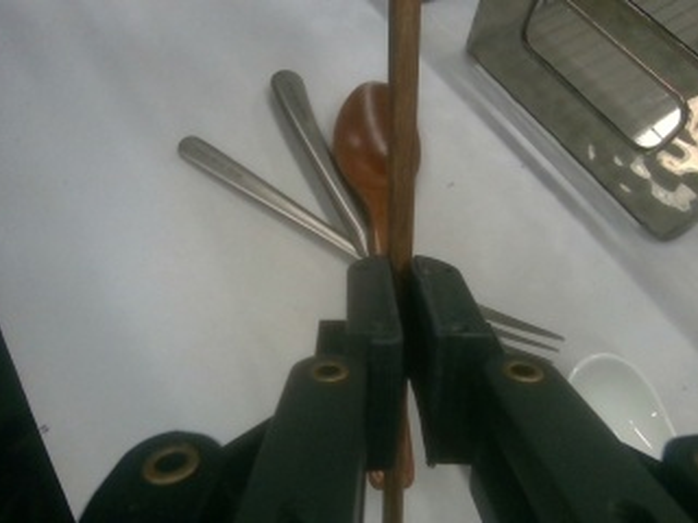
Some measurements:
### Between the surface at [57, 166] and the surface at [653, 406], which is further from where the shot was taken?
The surface at [57, 166] is further away.

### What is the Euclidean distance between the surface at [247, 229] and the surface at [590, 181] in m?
Straight line: 0.169 metres.

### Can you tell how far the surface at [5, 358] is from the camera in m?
It's 0.235 metres away.

